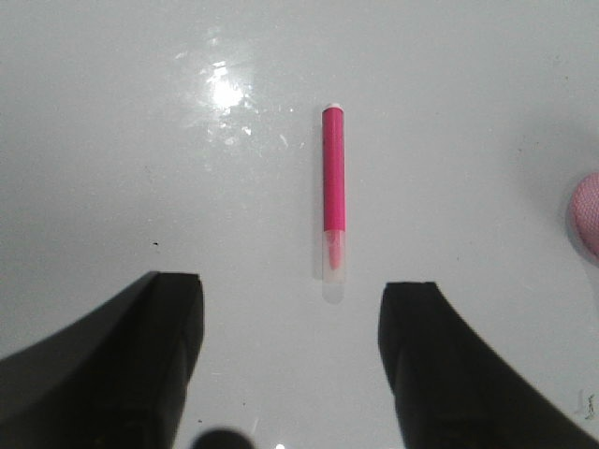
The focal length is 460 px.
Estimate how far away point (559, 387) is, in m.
0.315
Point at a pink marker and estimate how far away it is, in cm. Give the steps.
Location: (333, 164)
Edge pixels: (333, 104), (334, 282)
Size in pixels = sqrt((334 - 333)^2 + (282 - 104)^2) = 178 px
Real size ≈ 12.9 cm
Depth = focal length * real size / size in pixels = 460 * 12.9 / 178 = 33.3 cm
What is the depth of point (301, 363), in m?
0.299
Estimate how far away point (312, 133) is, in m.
0.346
